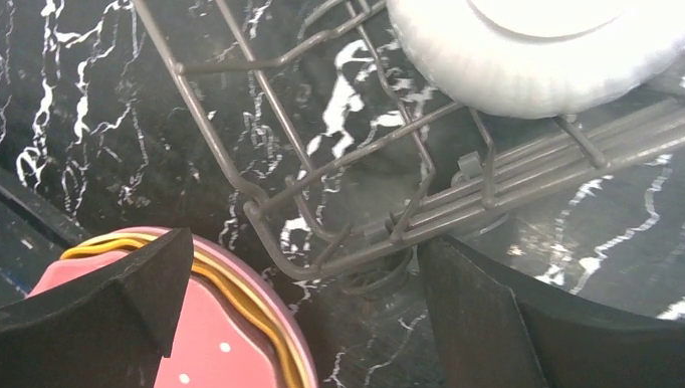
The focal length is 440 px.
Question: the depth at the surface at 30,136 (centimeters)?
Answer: That's 30.5 centimeters.

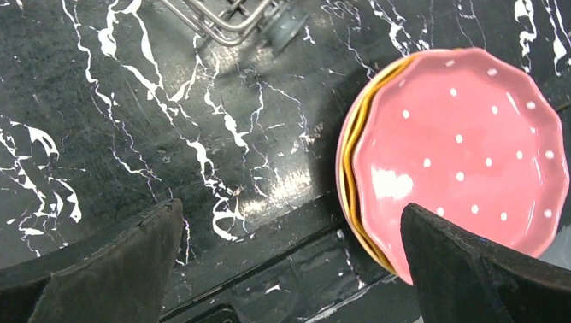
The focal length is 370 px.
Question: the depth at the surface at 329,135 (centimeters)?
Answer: That's 32.7 centimeters.

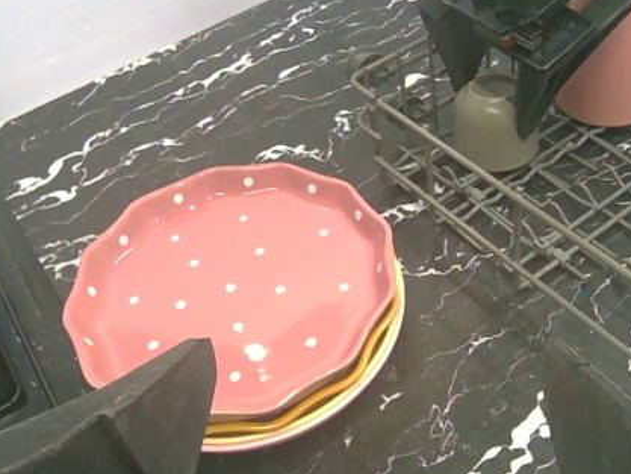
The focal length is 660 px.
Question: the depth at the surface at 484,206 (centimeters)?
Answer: That's 47.8 centimeters.

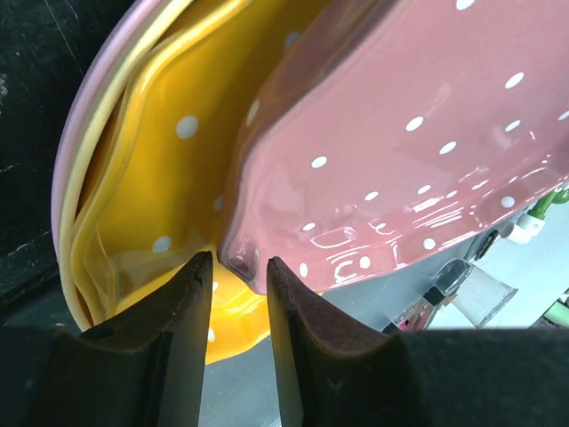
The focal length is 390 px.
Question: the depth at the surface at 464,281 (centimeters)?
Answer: That's 66.9 centimeters.

